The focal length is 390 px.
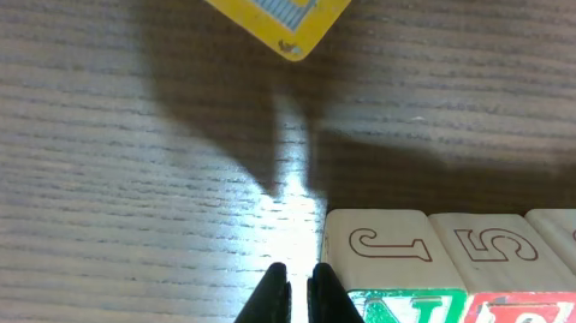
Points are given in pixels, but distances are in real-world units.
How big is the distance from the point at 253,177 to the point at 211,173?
11 mm

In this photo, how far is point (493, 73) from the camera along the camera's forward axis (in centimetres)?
9.4

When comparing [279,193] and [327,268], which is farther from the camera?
[279,193]

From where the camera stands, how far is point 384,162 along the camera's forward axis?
0.348 ft

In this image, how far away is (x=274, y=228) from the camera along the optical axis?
11.6 centimetres

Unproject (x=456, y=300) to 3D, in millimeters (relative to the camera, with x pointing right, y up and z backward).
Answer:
(36, -30, -84)

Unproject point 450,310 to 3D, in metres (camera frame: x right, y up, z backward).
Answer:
(0.035, -0.032, -0.085)

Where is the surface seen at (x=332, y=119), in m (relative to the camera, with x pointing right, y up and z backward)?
(0.011, 0.011, -0.099)

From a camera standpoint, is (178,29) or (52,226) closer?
(178,29)

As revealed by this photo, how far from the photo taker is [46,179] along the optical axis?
10.6 centimetres

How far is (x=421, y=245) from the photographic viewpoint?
0.315ft

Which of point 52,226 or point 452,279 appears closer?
point 452,279

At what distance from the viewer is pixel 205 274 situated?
0.409 feet

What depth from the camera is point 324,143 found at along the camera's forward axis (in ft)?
0.338

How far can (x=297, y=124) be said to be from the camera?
0.328 feet

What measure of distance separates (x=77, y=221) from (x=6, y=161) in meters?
0.024

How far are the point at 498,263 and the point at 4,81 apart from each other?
0.410 feet

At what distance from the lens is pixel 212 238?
0.118 metres

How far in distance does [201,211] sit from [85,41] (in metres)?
0.053
